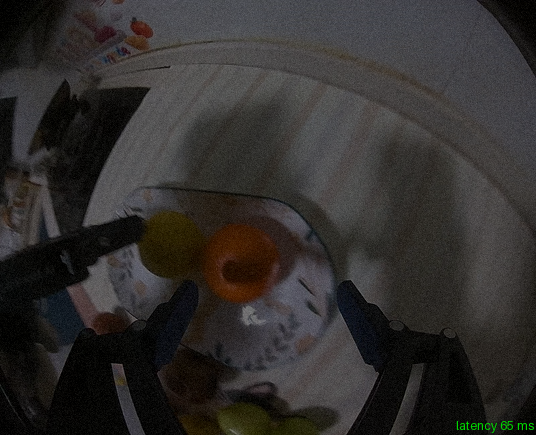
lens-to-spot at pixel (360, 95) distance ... 7.2 inches
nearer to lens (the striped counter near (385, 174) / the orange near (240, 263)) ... the orange
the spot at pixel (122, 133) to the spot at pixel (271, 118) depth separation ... 3.1 inches
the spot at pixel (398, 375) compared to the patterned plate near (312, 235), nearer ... the spot at pixel (398, 375)
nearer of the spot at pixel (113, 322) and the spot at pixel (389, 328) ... the spot at pixel (389, 328)
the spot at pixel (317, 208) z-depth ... 7.3 inches
